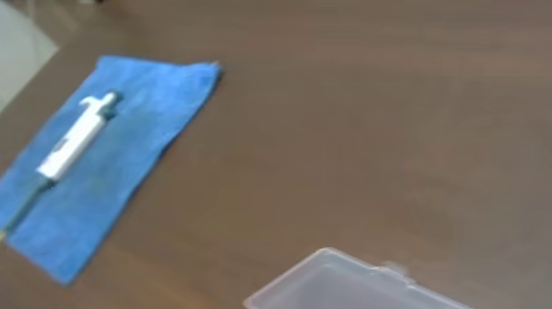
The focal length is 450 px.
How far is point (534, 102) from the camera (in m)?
0.353
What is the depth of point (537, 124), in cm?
34.2
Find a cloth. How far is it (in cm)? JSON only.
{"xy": [59, 234], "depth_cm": 52.5}
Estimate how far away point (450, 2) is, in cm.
45.3
